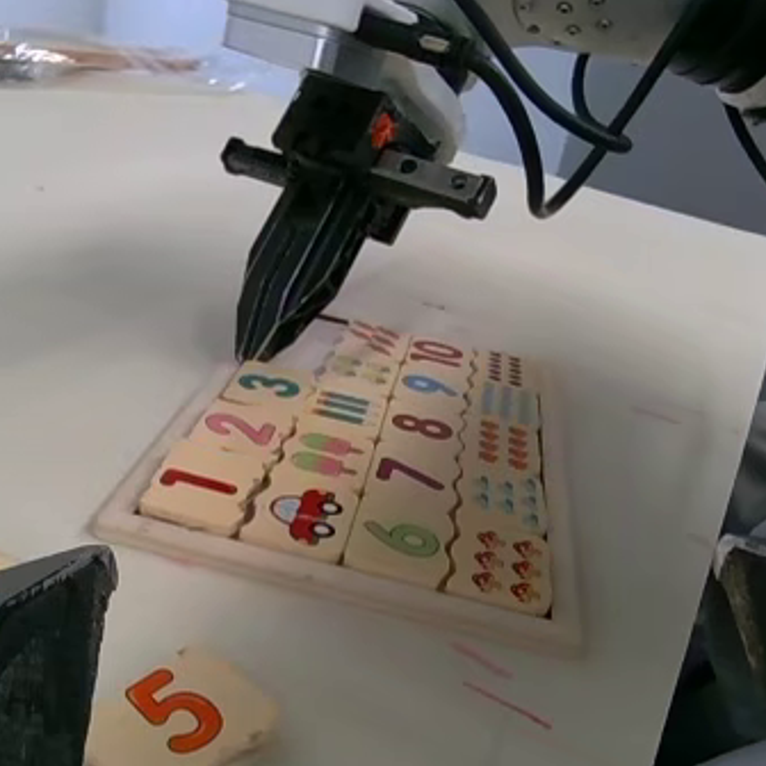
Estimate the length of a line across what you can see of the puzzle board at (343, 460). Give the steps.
Actual size: about 12.6 cm
Edge pixels: (174, 418), (568, 516)
Apparent size = sqrt((568 - 174)^2 + (516 - 418)^2) = 406 px
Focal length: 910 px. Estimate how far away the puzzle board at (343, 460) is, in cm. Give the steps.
Depth = focal length * actual size / apparent size = 910 * 12.6 / 406 = 28.2 cm
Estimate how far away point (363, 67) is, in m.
0.29
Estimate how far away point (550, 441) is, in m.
0.33
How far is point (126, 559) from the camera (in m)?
0.22
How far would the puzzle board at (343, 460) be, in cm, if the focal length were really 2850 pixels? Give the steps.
Depth = focal length * actual size / apparent size = 2850 * 12.6 / 406 = 88.4 cm
